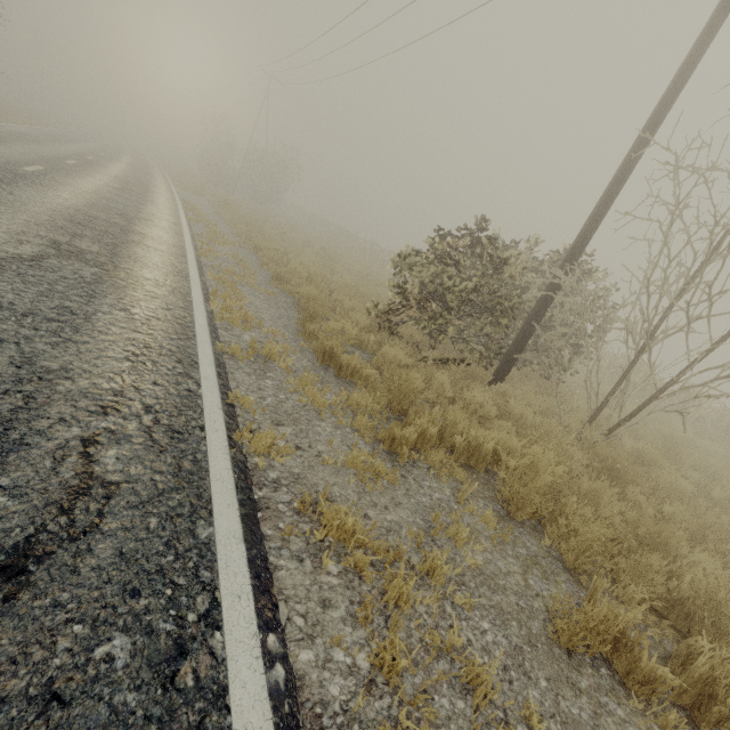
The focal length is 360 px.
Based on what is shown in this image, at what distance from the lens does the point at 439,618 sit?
2.42 meters

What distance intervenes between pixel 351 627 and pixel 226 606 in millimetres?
756

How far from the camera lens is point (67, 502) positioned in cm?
195

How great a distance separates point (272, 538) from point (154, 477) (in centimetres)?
86

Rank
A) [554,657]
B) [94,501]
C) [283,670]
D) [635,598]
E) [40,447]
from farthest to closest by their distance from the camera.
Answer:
[635,598]
[554,657]
[40,447]
[94,501]
[283,670]

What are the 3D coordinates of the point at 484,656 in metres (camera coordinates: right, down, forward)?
(0.75, 1.84, 2.30)

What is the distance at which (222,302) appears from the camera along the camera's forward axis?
642 centimetres

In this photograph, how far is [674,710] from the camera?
233 cm

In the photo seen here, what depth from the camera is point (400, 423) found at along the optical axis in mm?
4664

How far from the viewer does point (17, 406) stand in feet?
7.79

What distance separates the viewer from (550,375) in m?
9.32

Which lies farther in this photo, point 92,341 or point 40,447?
point 92,341

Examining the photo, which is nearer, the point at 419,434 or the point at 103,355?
the point at 103,355

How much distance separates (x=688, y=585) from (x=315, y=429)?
4.01 m

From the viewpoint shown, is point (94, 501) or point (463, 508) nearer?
point (94, 501)

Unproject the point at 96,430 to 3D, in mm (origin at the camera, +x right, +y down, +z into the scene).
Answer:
(-1820, 444, 2473)

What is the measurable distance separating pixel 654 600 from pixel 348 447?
11.3 feet

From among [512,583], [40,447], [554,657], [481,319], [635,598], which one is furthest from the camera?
[481,319]

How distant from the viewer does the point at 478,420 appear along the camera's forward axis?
19.2 ft

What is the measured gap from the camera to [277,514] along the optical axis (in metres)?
2.63

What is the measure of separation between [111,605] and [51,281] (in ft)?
13.3

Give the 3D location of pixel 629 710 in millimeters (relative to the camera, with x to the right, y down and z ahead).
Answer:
(1698, 2219, 2348)
